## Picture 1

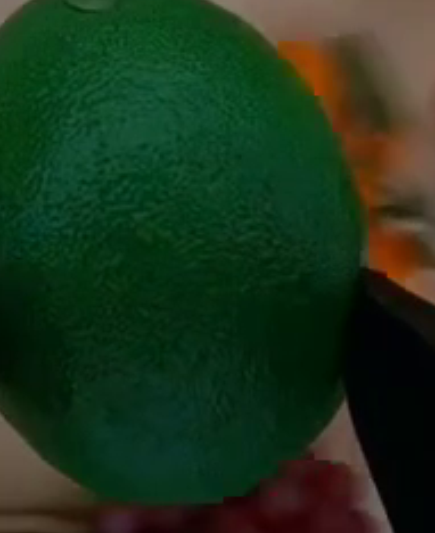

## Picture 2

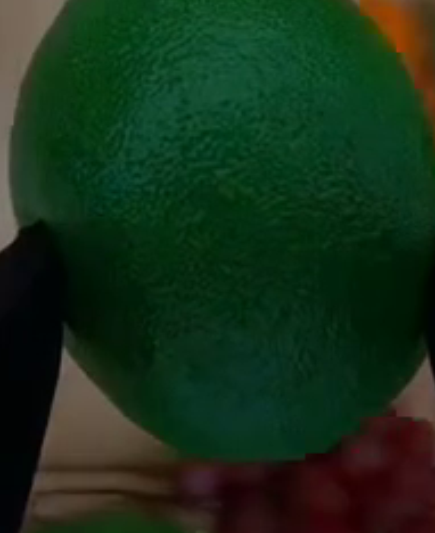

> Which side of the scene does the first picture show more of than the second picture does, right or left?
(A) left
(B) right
(B) right
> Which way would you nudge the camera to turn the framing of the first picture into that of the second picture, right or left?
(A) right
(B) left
(B) left
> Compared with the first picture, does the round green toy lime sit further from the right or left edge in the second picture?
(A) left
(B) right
(A) left
